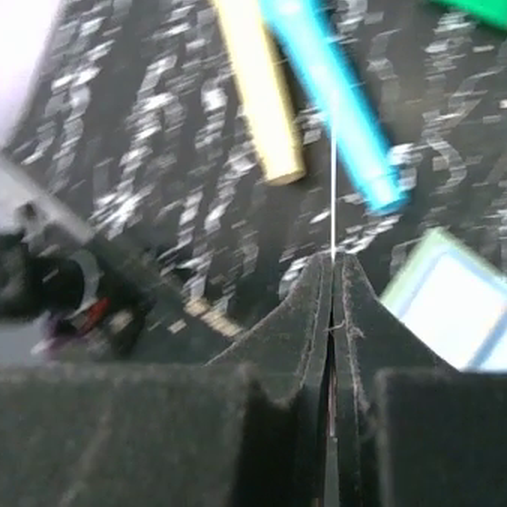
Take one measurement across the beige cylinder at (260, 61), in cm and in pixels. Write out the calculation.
Actual size ≈ 4.1 cm
Endpoints: (231, 68), (277, 58)
Apparent size = √((277 − 231)² + (68 − 58)²) = 47 px
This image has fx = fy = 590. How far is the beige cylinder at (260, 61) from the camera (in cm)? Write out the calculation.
Depth = focal length × actual size ÷ apparent size = 590 × 4.1 ÷ 47 = 51.5 cm
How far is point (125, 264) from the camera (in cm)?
60.4
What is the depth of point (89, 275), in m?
0.601
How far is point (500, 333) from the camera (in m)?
0.384
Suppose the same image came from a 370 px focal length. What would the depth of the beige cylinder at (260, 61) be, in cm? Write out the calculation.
Depth = focal length × actual size ÷ apparent size = 370 × 4.1 ÷ 47 = 32.3 cm
